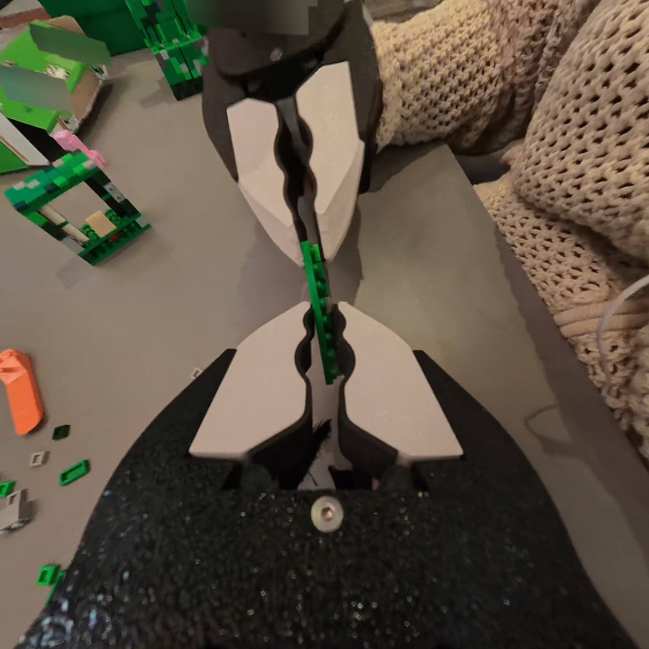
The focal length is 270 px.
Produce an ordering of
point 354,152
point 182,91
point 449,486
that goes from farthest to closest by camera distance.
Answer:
point 182,91, point 354,152, point 449,486

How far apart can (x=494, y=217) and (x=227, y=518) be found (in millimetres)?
263

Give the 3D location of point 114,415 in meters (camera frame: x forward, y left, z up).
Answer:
(0.185, 0.142, -0.062)

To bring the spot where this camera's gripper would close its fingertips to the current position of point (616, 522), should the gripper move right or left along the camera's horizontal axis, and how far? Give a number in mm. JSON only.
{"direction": "right", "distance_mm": 137}

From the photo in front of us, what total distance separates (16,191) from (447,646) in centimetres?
33.5

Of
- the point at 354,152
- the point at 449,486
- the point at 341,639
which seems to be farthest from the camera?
the point at 354,152

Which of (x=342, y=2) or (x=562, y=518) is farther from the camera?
(x=342, y=2)

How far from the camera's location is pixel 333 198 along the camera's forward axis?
0.12 m

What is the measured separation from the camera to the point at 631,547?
124 millimetres

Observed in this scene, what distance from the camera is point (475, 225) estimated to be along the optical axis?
221 millimetres

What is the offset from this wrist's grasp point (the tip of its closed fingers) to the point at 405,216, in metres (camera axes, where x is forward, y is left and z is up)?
(0.091, -0.069, 0.084)

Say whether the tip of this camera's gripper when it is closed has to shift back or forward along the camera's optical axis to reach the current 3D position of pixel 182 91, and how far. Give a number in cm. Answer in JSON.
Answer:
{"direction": "forward", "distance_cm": 23.7}

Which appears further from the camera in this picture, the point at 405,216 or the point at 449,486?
the point at 405,216

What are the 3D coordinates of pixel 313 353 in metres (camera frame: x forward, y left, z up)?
(0.188, 0.008, -0.020)

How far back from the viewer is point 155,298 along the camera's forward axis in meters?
0.23

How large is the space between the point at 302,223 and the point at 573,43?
197 mm

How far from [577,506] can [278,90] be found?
26.2 cm

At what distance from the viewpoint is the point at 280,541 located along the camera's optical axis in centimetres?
4.6

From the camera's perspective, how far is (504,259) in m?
0.20

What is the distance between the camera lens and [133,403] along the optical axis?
0.613 feet

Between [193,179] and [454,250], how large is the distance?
0.912ft

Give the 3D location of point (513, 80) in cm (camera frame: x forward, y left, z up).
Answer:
(25.0, -17.4, 22.4)

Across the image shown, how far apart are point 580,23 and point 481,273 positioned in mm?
179

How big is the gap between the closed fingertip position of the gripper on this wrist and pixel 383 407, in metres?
0.08

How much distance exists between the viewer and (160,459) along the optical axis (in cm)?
6.2

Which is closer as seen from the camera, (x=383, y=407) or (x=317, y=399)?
(x=383, y=407)

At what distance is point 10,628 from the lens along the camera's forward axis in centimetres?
13.8
